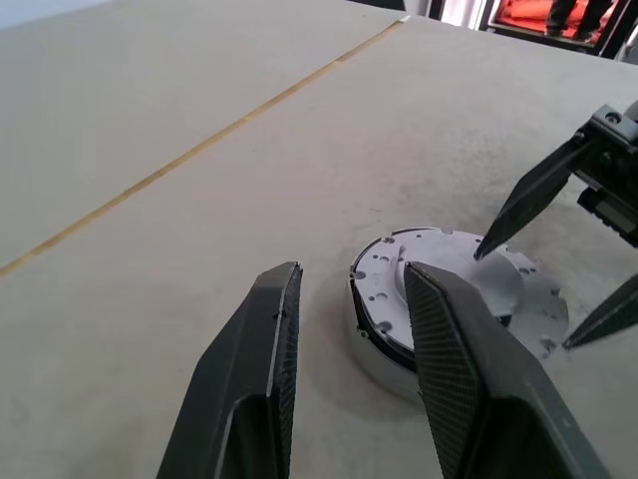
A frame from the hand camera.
The nearer to the camera, of the spot at pixel (x=492, y=146) and the spot at pixel (x=462, y=96), is the spot at pixel (x=492, y=146).
Between the spot at pixel (x=430, y=413) and the spot at pixel (x=459, y=159), the one closer to the camera is the spot at pixel (x=430, y=413).
The 3D distance between the spot at pixel (x=430, y=413) and the spot at pixel (x=492, y=146) comes to 30.8 centimeters.
Going straight from the spot at pixel (x=409, y=189) to the spot at pixel (x=459, y=159) covers 6.3 centimeters.
In camera coordinates, the spot at pixel (x=182, y=182) has a depth of 28.5 centimeters.
The scene depth at the spot at pixel (x=409, y=189) is 28.9 centimeters.
The spot at pixel (x=476, y=216) lies at roughly 26.9 centimeters from the camera.
